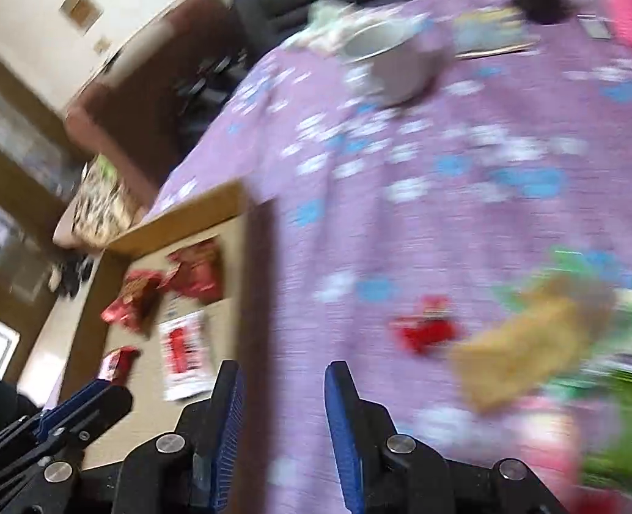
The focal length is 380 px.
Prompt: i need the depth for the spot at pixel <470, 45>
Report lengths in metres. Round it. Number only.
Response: 0.34

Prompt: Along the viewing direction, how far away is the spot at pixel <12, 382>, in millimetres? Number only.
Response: 2191

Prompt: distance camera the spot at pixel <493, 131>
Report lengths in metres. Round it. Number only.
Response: 0.26

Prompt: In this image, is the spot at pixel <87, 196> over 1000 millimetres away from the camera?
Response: Yes

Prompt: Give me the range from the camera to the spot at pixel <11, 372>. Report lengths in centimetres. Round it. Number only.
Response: 220

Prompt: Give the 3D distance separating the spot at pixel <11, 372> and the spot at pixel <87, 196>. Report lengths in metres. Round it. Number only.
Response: 1.68

